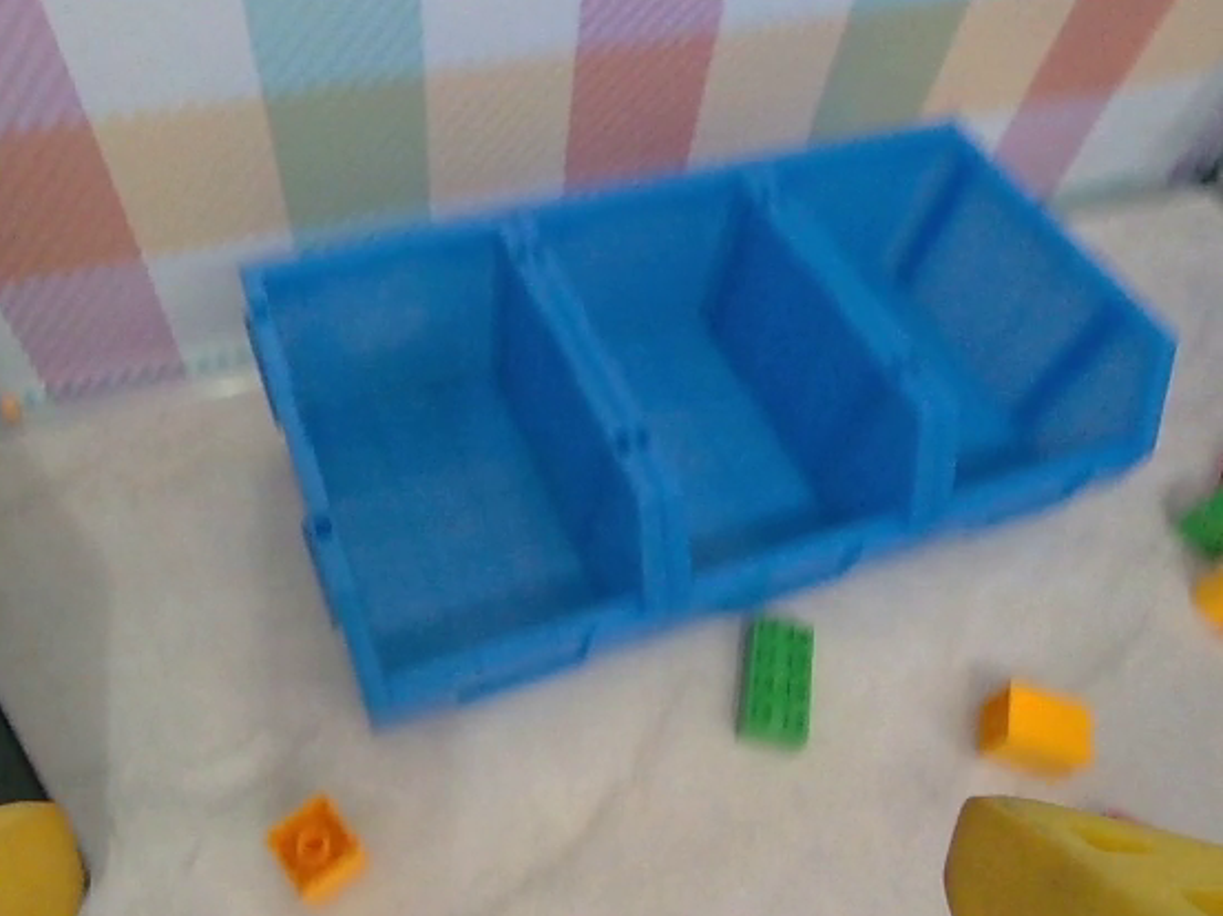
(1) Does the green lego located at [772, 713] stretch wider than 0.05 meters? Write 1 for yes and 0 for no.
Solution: 0
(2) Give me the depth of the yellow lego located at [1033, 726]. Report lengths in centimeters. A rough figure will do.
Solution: Somewhere near 42 centimeters.
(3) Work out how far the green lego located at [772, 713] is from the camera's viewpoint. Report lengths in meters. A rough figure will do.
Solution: Approximately 0.43 meters.
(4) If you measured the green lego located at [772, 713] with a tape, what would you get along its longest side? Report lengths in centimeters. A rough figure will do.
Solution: I'd guess 7 centimeters.
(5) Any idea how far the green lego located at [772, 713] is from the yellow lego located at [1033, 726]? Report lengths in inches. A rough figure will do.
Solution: The distance is about 5 inches.
